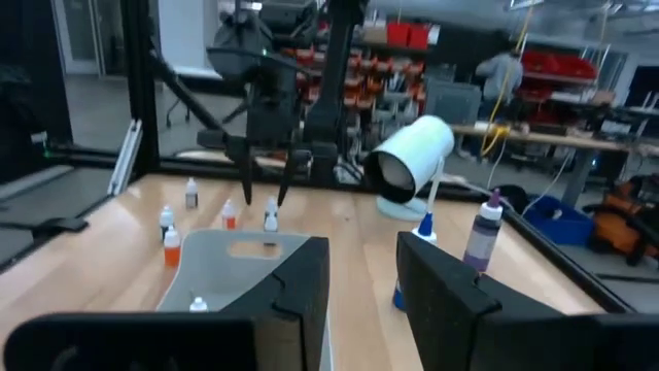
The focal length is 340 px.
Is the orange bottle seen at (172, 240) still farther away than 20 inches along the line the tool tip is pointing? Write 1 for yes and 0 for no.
0
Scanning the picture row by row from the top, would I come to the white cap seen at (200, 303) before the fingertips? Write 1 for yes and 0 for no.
0.
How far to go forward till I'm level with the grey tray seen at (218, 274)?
20.9 centimeters.
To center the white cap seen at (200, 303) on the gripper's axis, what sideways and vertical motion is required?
13.1 centimeters left, then 15.2 centimeters down.
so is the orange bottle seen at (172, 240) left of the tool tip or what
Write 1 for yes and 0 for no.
1
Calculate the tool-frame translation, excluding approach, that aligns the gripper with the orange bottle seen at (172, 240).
20.3 centimeters left, then 14.6 centimeters down.
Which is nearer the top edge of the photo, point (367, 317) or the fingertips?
The fingertips.
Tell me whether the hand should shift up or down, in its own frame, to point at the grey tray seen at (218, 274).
Down.
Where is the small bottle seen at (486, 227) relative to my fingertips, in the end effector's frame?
19.8 centimeters right, then 15.3 centimeters down, then 30.5 centimeters forward.
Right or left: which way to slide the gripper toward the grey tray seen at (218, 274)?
Left.
